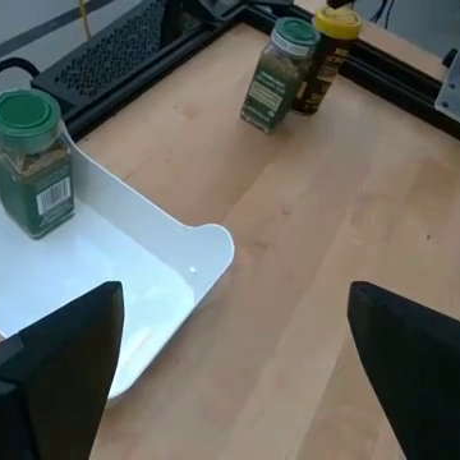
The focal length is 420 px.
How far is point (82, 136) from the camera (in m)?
0.398
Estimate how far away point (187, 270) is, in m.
0.332
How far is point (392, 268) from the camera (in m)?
0.387
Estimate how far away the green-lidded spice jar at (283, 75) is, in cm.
41.1
